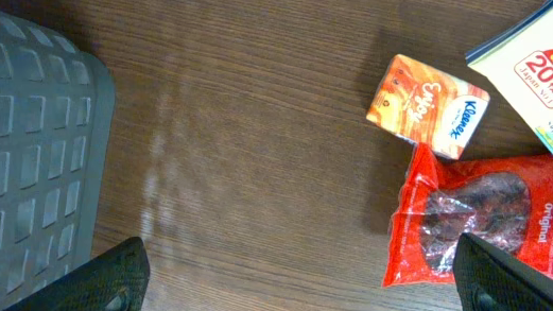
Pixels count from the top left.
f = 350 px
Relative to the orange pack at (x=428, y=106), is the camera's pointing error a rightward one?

No

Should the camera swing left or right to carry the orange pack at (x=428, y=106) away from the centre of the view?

Left

